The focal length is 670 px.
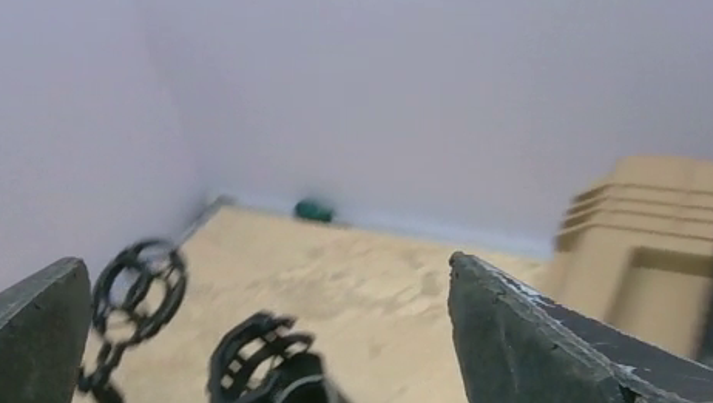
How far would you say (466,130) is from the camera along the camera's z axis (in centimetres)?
81.4

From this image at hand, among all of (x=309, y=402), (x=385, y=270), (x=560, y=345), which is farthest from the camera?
(x=385, y=270)

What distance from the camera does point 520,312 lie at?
0.112m

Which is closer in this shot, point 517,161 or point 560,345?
point 560,345

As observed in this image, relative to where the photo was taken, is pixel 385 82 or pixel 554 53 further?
pixel 385 82

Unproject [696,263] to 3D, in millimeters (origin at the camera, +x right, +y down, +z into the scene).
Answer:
(228, 42, 486)

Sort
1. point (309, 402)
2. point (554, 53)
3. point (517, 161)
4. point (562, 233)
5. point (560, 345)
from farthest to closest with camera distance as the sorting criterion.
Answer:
point (517, 161) → point (554, 53) → point (562, 233) → point (309, 402) → point (560, 345)

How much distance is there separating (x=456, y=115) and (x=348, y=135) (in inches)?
6.40

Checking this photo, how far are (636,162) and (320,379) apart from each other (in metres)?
0.334

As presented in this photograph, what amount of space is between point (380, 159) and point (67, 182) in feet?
1.422

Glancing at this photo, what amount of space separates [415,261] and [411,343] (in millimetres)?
140

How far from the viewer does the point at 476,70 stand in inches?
29.95

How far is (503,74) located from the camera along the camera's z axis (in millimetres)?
748

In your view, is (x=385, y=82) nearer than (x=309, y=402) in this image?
No

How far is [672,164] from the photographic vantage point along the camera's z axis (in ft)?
1.859

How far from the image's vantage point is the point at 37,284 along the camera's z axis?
11.5cm

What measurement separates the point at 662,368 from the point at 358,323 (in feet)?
2.371

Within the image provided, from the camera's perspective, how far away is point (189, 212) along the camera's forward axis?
43.54 inches

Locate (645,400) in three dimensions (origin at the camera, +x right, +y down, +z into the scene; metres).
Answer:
(0.031, 0.022, 0.078)

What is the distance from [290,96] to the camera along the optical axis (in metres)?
0.914

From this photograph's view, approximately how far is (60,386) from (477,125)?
717 mm

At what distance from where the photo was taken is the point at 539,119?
2.493 ft

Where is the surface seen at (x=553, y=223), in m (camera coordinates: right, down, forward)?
(0.231, 0.026, 0.836)
